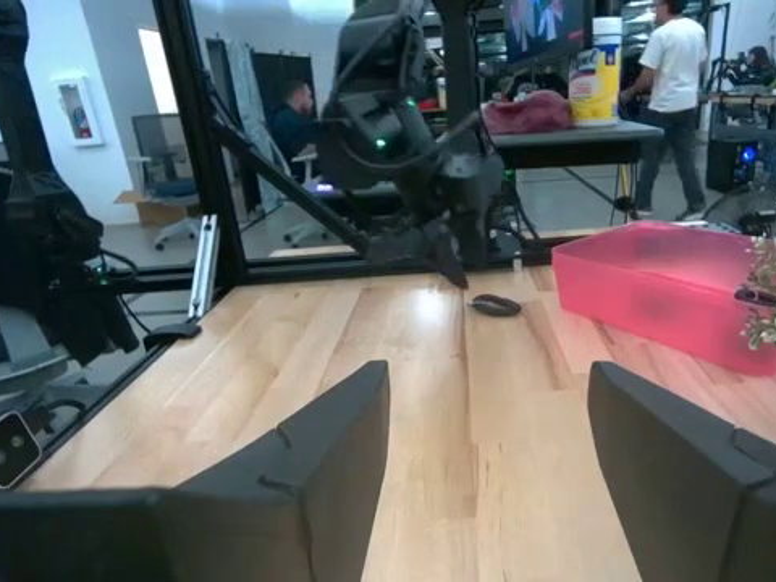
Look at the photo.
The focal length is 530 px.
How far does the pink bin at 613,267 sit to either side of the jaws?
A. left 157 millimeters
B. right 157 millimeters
B.
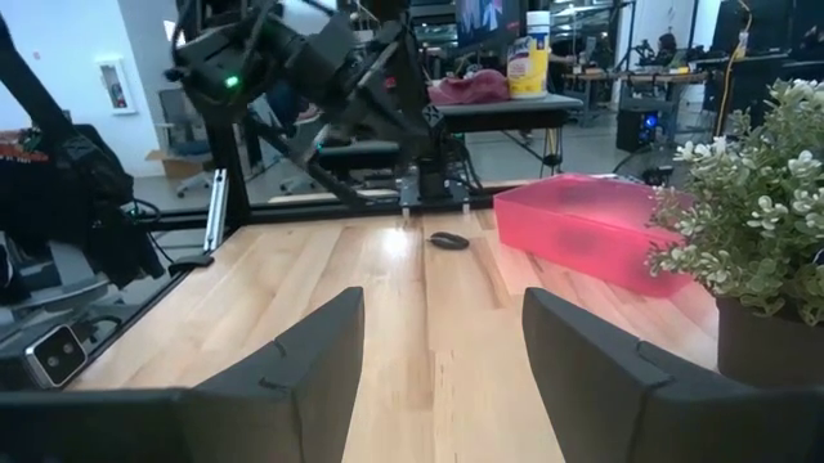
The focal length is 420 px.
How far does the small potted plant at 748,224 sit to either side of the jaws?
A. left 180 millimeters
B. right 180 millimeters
B.
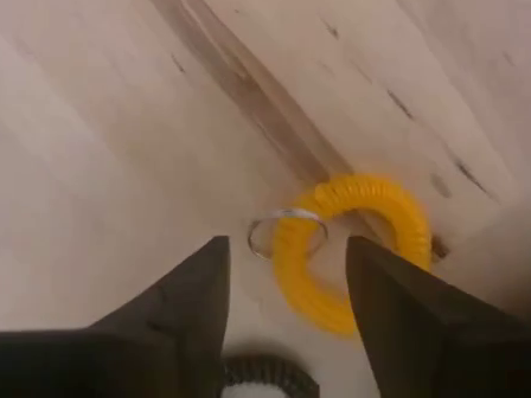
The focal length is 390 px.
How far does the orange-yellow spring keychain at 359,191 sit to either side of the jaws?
Right 20 millimeters.
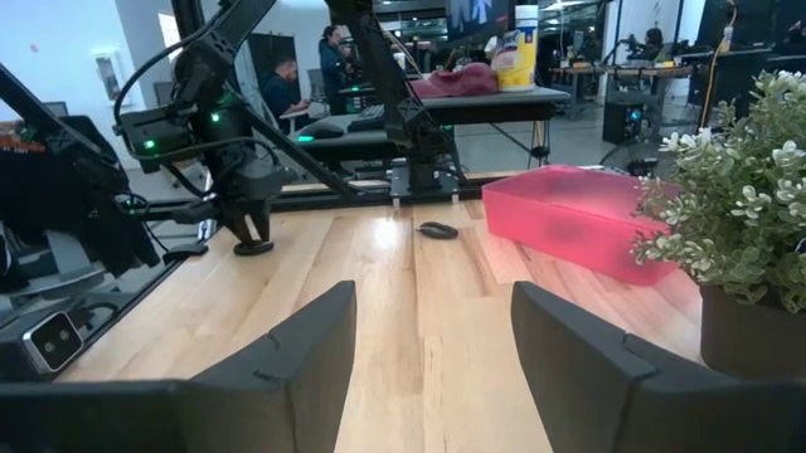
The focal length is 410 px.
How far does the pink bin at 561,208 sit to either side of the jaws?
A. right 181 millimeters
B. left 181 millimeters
A.
